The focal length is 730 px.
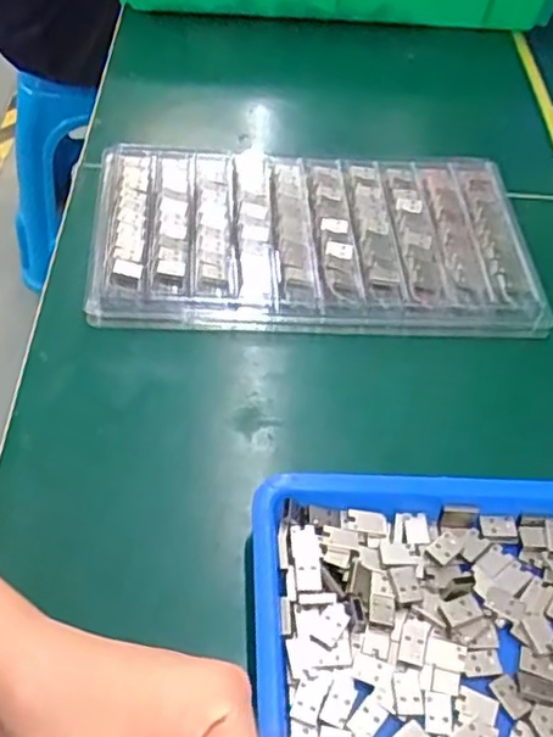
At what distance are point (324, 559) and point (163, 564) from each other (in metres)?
0.09

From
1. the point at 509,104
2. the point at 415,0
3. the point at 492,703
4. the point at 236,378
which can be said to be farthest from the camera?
the point at 415,0

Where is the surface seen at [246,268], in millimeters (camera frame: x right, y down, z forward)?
(-21, -64, 486)

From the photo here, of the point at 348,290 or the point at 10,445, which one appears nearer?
the point at 10,445

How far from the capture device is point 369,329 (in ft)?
1.58

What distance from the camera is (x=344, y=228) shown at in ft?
1.71

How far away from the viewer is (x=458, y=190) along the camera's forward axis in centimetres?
56.1

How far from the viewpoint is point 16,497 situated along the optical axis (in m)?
0.39

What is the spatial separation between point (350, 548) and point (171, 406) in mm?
135

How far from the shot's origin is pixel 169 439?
0.41 meters

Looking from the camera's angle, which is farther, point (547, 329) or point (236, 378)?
point (547, 329)

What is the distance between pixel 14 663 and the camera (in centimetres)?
22.6

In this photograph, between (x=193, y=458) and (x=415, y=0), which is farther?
(x=415, y=0)

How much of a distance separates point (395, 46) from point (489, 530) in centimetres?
53.5

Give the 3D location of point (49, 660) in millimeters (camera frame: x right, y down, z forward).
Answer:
(-75, 97, 230)

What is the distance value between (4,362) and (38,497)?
1.45 metres

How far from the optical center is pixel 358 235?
0.52m

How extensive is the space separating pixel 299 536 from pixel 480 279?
0.23m

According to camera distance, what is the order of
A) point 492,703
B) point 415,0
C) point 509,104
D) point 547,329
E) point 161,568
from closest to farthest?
point 492,703 < point 161,568 < point 547,329 < point 509,104 < point 415,0

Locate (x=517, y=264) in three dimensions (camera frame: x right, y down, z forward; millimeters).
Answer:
(158, -67, 510)

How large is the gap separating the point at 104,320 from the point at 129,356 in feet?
0.11

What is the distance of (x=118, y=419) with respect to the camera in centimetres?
41.7

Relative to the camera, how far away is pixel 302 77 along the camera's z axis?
0.73m
